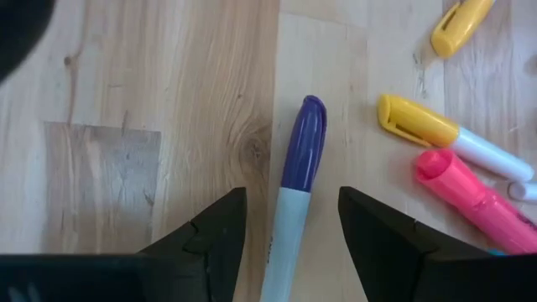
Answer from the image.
Is 'go left' good advice for getting the gripper to the white barrel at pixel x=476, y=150, judging by the camera view? No
If the image is split into two equal columns numbered 0 and 1 from the left, which holds the white barrel, column 0 or column 1? Column 1
